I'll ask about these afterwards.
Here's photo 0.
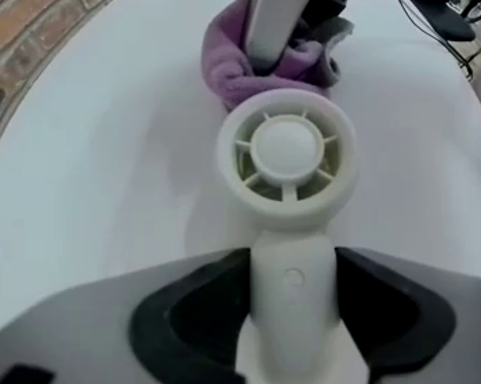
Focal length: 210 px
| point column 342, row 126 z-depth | 8.3 centimetres |
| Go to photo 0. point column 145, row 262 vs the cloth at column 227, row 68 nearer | the cloth at column 227, row 68 |
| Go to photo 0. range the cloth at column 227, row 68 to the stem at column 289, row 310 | 12.3 centimetres |
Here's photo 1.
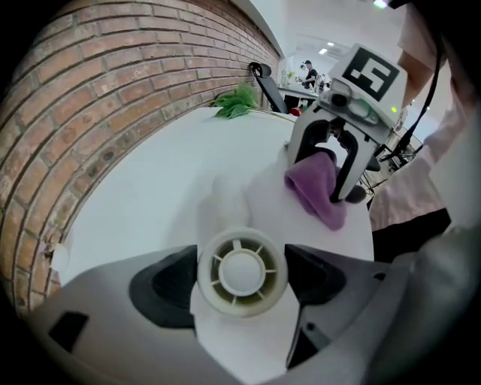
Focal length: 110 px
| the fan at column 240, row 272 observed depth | 7.8 centimetres |
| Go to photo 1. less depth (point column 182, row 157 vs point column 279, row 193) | point column 279, row 193 |
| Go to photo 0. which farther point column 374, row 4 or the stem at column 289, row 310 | point column 374, row 4 |
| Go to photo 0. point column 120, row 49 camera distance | 22.1 centimetres |
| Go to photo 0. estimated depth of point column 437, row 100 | 12.1 centimetres |
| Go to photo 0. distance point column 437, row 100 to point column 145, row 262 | 27.0 centimetres |
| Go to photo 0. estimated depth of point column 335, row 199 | 8.2 centimetres |
